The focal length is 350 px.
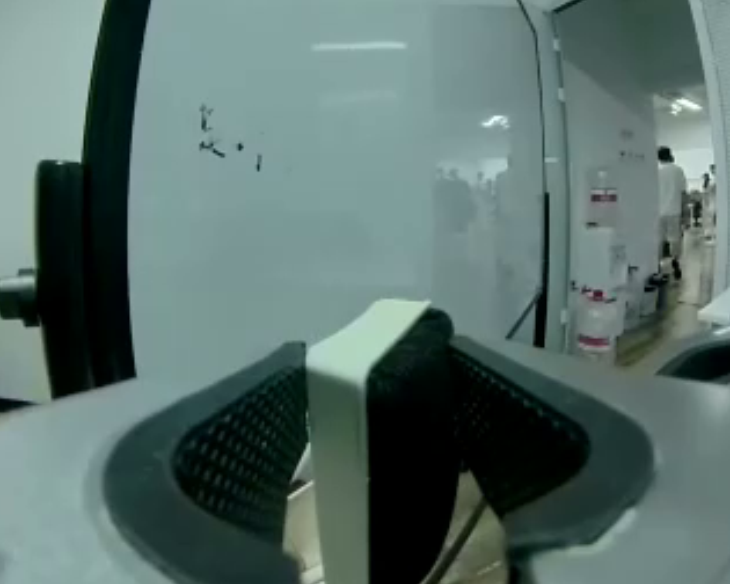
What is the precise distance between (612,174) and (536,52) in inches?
75.04

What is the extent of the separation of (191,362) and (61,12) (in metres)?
1.86

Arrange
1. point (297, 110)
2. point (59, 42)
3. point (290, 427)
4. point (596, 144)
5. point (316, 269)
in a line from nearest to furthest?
point (290, 427)
point (297, 110)
point (316, 269)
point (59, 42)
point (596, 144)

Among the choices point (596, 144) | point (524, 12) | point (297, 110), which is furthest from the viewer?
point (596, 144)

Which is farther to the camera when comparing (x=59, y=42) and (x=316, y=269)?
(x=59, y=42)

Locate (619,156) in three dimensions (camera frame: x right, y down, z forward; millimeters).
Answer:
(2070, -953, 2290)

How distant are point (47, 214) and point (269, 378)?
0.11 metres

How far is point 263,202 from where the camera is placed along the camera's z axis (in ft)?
0.66

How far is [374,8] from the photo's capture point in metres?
0.24

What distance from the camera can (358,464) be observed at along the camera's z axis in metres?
0.10

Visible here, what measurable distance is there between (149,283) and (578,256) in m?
2.61

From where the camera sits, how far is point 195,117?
152 millimetres

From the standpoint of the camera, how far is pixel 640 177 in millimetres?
2440

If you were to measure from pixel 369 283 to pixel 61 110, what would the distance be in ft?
5.54

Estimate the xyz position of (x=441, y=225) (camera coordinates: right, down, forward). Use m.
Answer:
(0.092, -0.076, 0.410)

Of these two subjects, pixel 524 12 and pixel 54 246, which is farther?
pixel 524 12

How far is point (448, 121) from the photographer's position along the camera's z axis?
0.39 m

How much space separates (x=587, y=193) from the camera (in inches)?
86.32

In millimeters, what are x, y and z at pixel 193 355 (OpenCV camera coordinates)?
(-91, 38, 185)

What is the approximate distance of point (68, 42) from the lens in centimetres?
97.6

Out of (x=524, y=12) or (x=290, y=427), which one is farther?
(x=524, y=12)

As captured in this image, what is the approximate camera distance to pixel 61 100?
1.06 meters

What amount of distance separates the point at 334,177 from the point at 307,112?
5.3 cm
